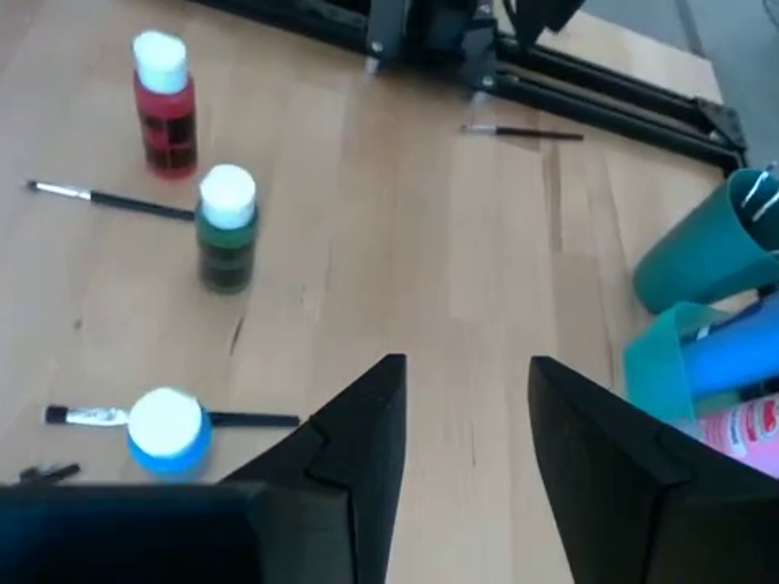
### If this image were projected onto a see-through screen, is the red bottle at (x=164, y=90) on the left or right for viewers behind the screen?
right

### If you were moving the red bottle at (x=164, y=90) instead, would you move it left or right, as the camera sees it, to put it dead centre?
right

